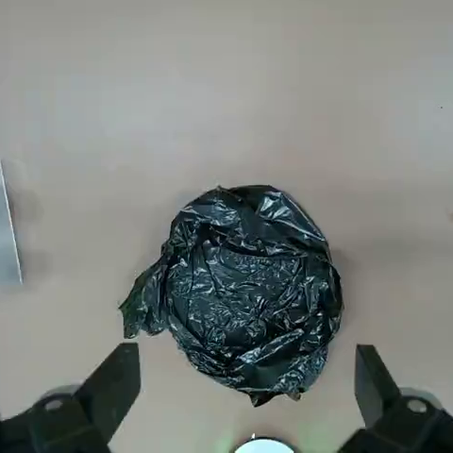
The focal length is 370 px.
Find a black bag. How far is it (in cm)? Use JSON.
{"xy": [243, 285], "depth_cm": 66.5}
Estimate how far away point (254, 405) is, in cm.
66.5
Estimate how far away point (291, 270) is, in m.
0.653
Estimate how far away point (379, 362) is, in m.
0.129
